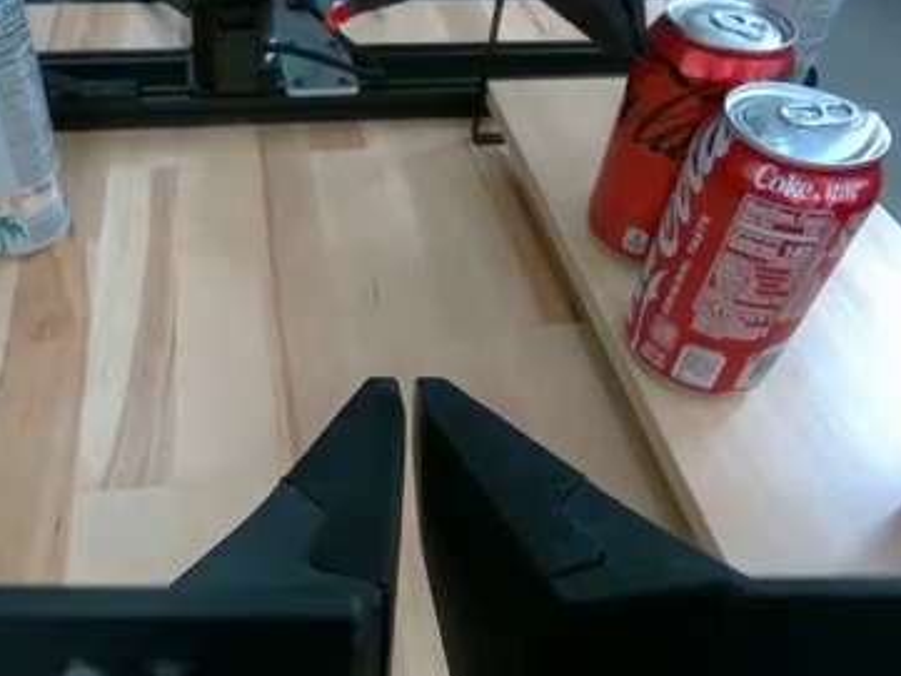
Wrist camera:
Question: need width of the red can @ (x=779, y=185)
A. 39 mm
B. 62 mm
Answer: B

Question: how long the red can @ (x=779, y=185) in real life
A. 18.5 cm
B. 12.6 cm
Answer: B

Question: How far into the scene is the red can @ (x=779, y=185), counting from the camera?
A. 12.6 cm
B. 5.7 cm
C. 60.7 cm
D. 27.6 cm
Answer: D

